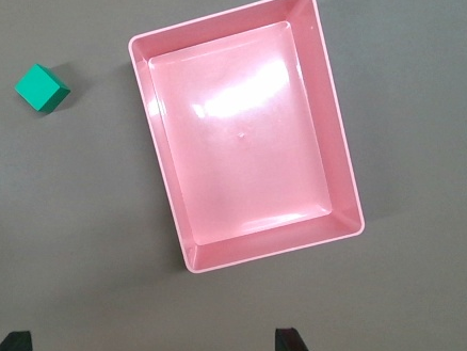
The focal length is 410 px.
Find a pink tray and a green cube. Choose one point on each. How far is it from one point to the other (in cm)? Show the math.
Pink tray: pixel (237, 88), depth ≈ 62.0 cm
Green cube: pixel (43, 90), depth ≈ 58.7 cm
Gap across the image ≈ 28.1 cm
Depth gap = 62.0 − 58.7 = 3.3 cm
Straight-line distance = √(gap across the image² + depth gap²) = √(28.1² + 3.3²) = 28.3 cm
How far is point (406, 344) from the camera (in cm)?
65.2
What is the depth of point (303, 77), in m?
0.610
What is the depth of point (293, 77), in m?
0.613
